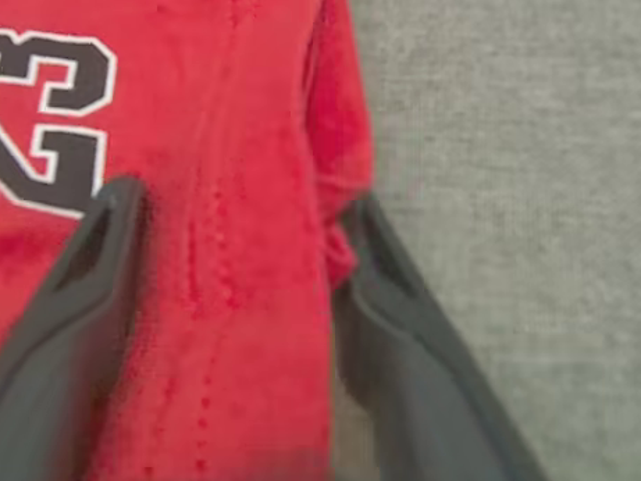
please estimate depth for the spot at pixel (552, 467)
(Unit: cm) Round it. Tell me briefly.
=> The spot at pixel (552, 467) sits 8 centimetres from the camera.
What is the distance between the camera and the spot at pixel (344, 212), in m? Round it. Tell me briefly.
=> Relative to the camera, the spot at pixel (344, 212) sits at a depth of 0.09 metres.
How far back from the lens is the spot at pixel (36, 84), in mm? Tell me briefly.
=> The z-distance from the camera to the spot at pixel (36, 84) is 102 millimetres.
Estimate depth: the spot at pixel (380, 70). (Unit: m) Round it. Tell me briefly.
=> From the viewpoint of this photo, the spot at pixel (380, 70) is 0.11 metres away.
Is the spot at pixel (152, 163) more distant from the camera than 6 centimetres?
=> yes
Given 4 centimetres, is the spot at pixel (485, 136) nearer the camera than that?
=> no
